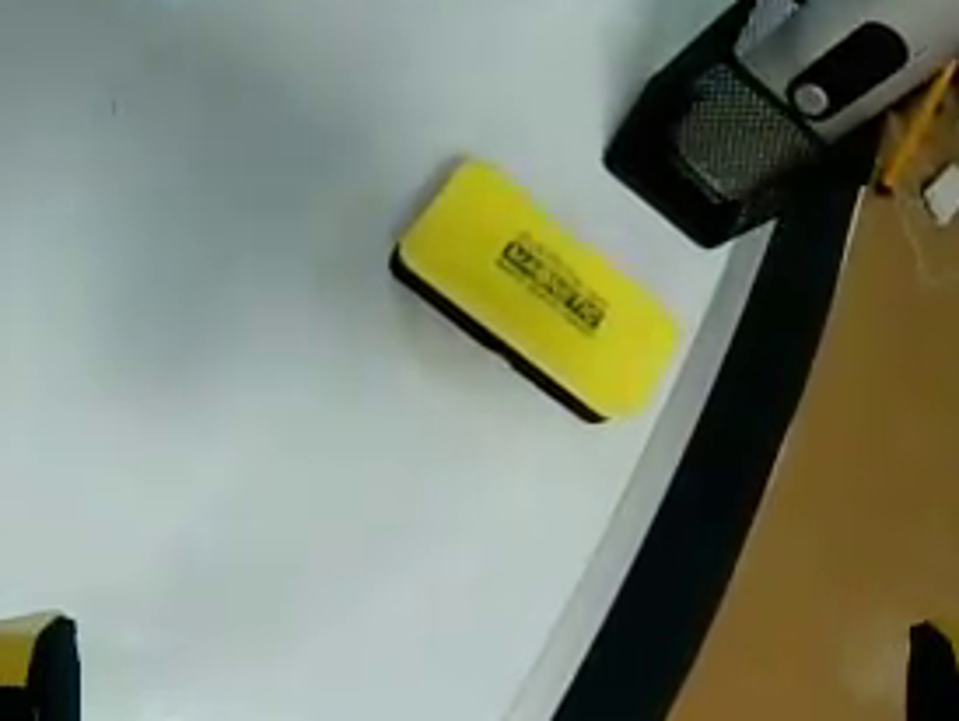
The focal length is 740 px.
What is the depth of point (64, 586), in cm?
20.7
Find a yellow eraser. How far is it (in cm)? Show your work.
Position in the image: (533, 295)
Opposite edges: (428, 208), (652, 387)
Apparent size = sqrt((652 - 428)**2 + (387 - 208)**2) = 287 px
Real size ~ 10.9 cm
Depth = focal length * real size / apparent size = 740 * 10.9 / 287 = 28.1 cm
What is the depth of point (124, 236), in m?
0.246
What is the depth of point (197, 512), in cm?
23.2
